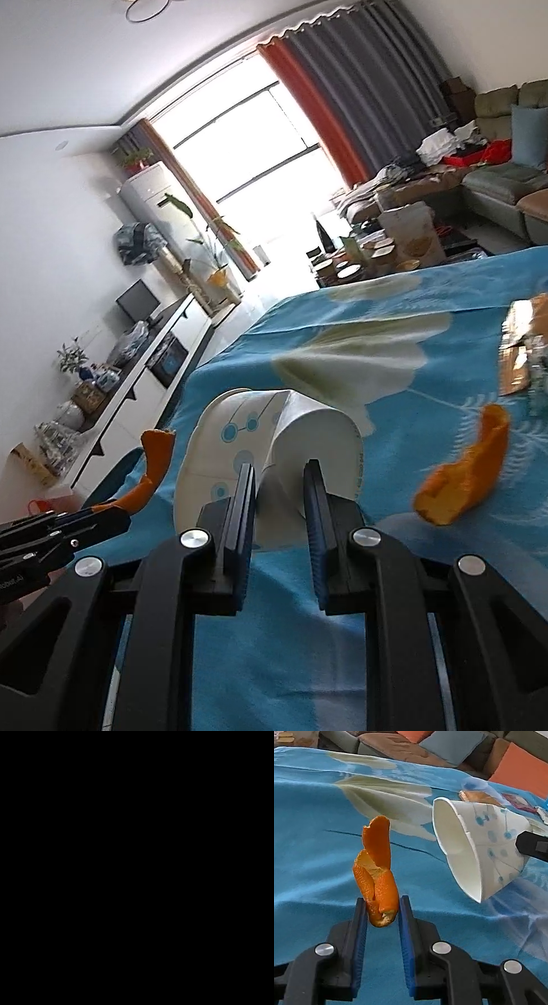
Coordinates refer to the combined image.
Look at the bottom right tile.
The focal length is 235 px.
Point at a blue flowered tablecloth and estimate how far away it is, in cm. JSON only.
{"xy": [287, 842], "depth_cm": 21.3}
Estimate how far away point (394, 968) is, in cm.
15.0
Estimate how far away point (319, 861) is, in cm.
20.7
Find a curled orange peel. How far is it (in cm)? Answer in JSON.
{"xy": [374, 877], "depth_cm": 14.2}
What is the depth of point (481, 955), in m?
0.171
